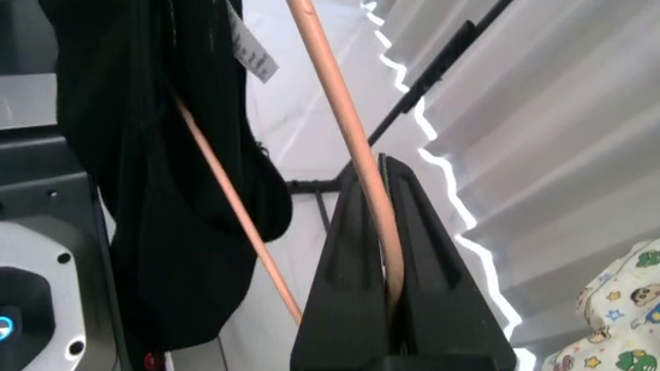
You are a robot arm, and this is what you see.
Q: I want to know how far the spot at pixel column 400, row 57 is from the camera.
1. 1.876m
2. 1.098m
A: 1
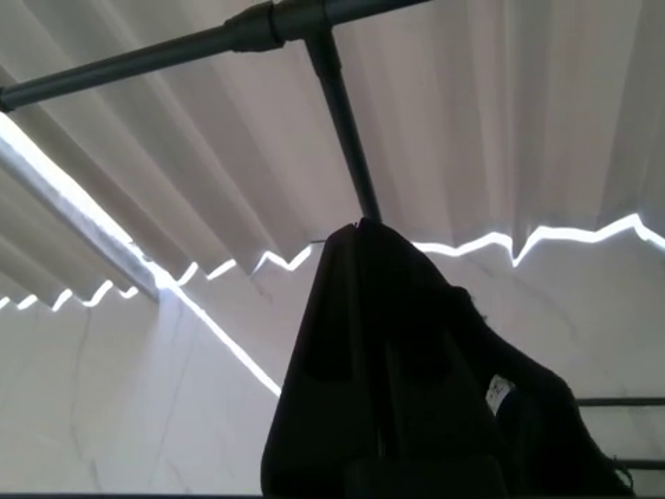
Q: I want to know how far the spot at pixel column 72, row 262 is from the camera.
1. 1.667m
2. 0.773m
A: 1
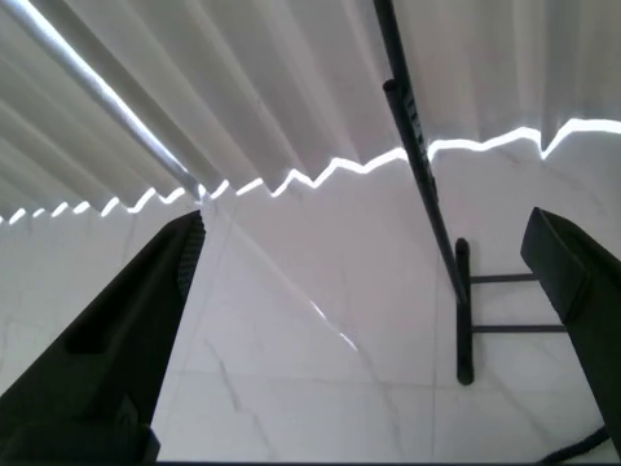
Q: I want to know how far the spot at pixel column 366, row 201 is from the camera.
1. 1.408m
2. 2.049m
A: 1
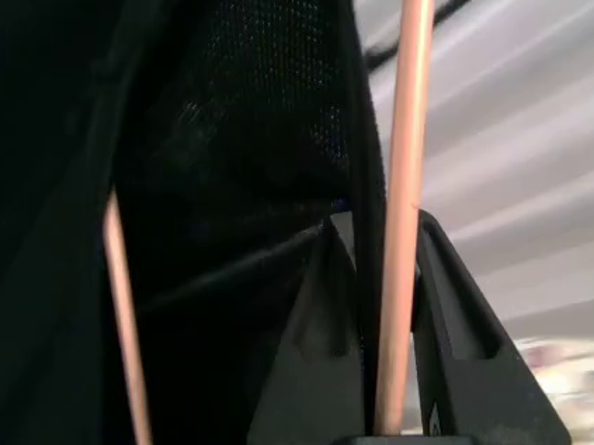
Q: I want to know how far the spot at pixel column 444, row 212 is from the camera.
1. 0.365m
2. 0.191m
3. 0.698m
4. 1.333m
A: 4
